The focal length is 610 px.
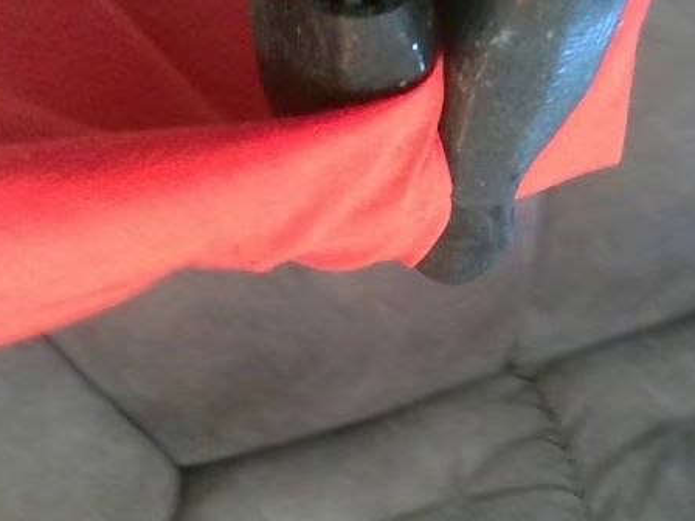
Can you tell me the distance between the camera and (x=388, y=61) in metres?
0.057

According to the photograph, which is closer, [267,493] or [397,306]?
[397,306]

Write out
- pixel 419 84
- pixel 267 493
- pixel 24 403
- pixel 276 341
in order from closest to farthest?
pixel 419 84
pixel 24 403
pixel 276 341
pixel 267 493

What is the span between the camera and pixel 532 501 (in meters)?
0.785

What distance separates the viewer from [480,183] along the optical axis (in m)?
0.073

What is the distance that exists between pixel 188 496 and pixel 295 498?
140 mm

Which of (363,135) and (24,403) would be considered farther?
(24,403)

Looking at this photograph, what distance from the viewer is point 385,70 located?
58 millimetres

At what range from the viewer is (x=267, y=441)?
0.790m

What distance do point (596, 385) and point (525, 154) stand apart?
847 millimetres

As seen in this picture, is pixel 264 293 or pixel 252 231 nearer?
pixel 252 231

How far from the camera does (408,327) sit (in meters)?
0.665

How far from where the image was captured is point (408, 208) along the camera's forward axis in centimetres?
7.4

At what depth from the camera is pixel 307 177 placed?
6.3 centimetres

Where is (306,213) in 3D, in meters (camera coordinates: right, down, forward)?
(-0.004, -0.005, 0.066)

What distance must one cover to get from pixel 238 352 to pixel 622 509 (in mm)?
547

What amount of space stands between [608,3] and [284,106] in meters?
0.032

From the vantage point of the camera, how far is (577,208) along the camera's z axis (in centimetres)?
59.4

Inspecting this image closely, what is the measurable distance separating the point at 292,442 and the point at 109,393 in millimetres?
283

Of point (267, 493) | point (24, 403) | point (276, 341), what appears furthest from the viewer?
point (267, 493)

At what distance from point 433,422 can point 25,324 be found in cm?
78.4

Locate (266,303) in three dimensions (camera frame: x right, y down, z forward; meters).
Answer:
(-0.075, 0.040, 0.562)

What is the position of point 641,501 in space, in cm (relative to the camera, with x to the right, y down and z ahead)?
(38.0, 31.2, 78.2)
